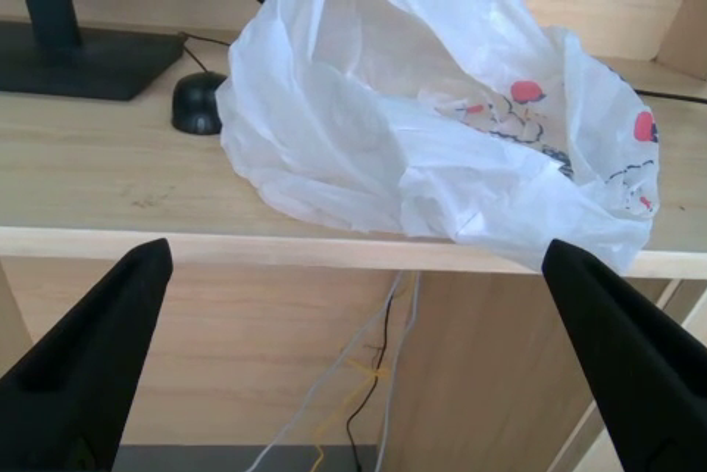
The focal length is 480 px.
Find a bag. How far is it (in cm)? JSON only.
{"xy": [446, 133], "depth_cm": 17.8}
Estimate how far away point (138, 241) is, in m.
0.261
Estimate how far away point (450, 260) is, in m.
0.264
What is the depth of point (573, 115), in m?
0.302
